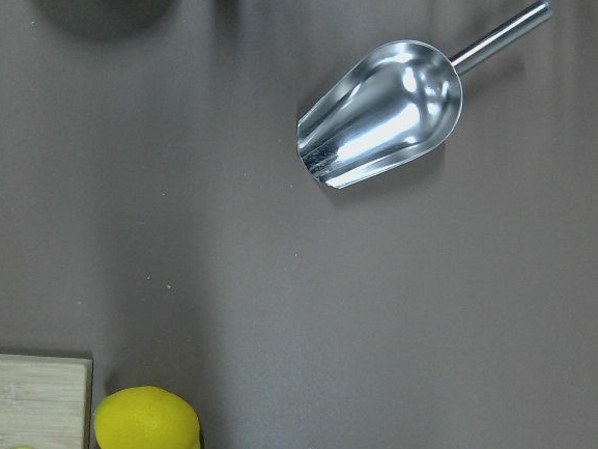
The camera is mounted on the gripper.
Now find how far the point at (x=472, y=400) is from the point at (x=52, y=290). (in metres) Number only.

0.394

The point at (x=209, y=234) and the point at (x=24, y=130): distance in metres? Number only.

0.185

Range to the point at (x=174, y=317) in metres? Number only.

0.432

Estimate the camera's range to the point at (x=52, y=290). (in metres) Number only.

0.428

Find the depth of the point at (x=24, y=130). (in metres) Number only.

0.426

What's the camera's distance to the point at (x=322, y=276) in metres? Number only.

0.436

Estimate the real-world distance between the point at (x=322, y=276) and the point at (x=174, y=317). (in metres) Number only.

0.138

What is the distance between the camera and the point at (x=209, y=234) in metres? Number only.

0.432

